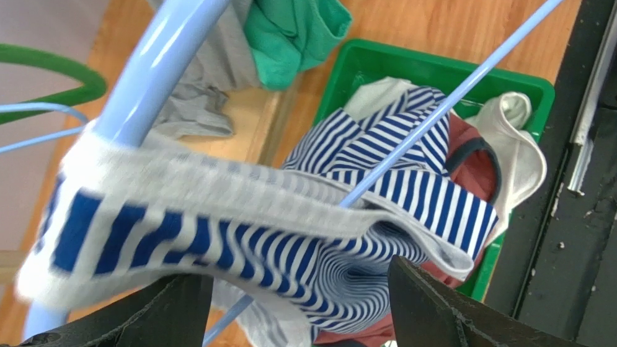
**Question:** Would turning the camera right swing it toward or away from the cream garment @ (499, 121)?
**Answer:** toward

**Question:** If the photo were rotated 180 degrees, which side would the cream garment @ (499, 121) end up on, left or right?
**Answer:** left

